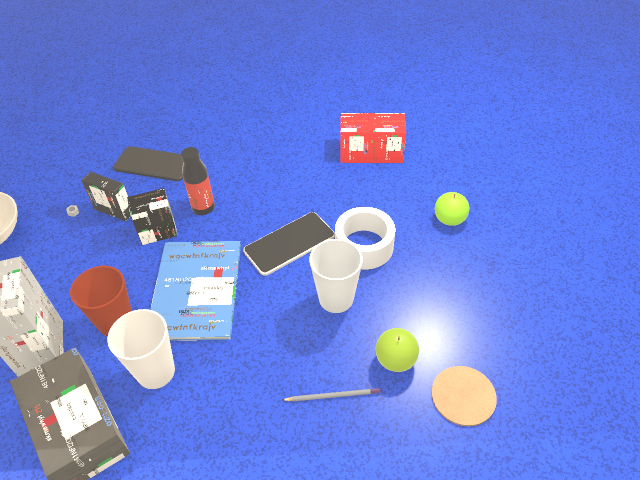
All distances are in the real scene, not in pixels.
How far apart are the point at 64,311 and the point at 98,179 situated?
247mm

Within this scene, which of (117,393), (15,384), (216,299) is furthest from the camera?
(216,299)

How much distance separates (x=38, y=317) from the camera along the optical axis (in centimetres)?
85.1

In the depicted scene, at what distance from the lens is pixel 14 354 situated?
0.85 m

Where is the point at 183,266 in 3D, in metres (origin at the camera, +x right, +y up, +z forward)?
(-0.236, -0.046, 1.025)

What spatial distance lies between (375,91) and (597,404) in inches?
32.08

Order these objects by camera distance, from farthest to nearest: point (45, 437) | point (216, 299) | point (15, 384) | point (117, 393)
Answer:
1. point (216, 299)
2. point (117, 393)
3. point (15, 384)
4. point (45, 437)

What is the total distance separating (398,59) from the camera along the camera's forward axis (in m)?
1.44

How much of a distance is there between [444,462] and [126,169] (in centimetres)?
81.4

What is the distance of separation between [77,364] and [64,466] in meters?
0.14

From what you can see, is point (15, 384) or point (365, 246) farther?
point (365, 246)

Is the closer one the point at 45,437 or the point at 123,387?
the point at 45,437

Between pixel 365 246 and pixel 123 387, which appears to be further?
pixel 365 246

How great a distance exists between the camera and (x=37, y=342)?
0.85m

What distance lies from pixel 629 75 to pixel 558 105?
0.722 feet

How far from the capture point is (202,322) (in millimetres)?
949

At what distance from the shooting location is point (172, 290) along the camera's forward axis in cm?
99.2

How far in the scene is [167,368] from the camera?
864 millimetres

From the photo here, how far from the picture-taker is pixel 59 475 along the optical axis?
754 mm

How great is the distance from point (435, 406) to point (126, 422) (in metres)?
0.45

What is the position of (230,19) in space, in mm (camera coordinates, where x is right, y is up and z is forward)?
(-240, 591, 1586)

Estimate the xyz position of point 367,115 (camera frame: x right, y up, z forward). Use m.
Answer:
(0.094, 0.247, 1.174)

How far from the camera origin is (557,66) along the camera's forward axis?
1405mm
